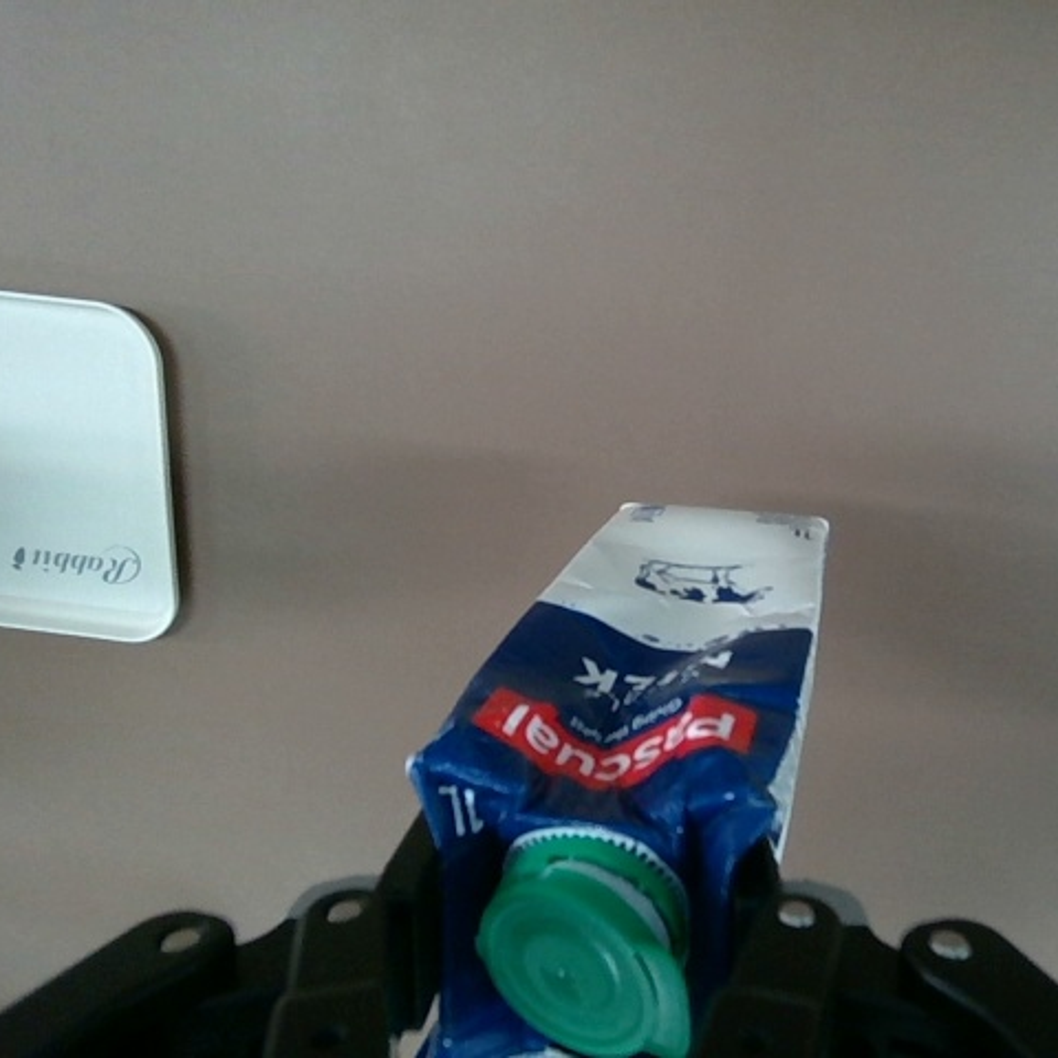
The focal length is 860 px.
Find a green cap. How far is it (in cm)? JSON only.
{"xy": [585, 931], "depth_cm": 12.2}
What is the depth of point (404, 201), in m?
0.48
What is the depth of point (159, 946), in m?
0.10
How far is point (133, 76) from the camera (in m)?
0.47
